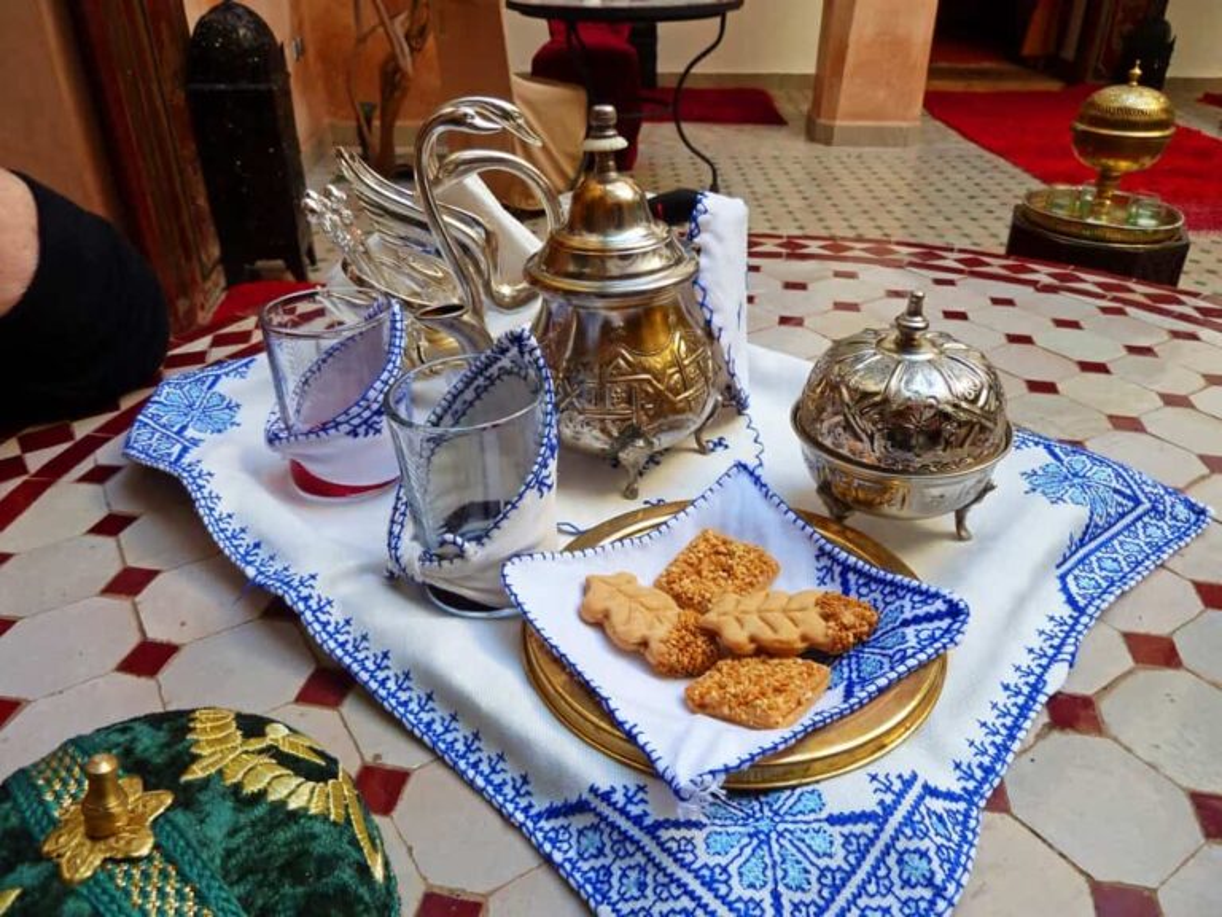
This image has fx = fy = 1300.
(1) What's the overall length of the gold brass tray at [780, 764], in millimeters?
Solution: 161 mm
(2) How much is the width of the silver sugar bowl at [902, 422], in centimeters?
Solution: 10 cm
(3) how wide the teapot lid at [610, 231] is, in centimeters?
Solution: 9 cm
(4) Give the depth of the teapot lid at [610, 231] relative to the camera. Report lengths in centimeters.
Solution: 61 cm
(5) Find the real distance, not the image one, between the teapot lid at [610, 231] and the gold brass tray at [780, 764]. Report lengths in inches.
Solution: 10 in
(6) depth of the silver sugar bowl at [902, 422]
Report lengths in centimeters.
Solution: 58 cm
